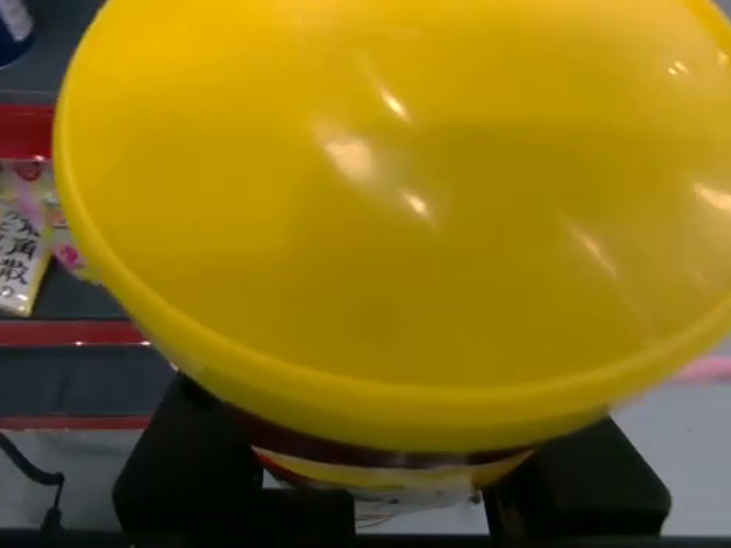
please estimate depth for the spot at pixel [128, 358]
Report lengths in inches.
Approx. 40.3 in.
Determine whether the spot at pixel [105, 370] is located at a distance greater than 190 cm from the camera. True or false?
False.
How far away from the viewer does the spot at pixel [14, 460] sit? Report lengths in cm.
Approx. 101.0 cm.
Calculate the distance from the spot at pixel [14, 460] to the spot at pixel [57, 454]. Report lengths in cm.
Approx. 8.4 cm.
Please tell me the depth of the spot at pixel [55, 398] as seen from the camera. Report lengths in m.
Approx. 0.974 m.
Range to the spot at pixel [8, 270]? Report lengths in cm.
Approx. 65.5 cm.
